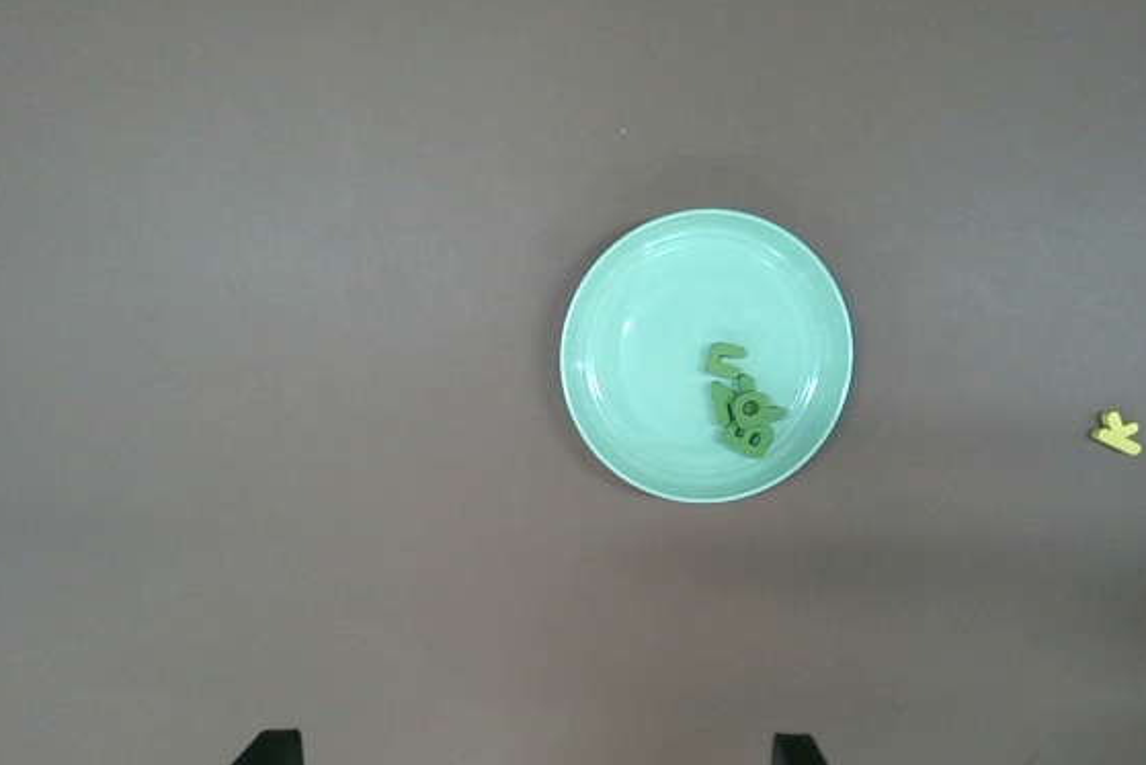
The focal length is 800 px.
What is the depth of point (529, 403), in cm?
57.8
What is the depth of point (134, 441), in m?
0.589
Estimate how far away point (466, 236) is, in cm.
55.7
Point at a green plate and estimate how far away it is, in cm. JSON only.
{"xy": [696, 279], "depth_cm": 55.3}
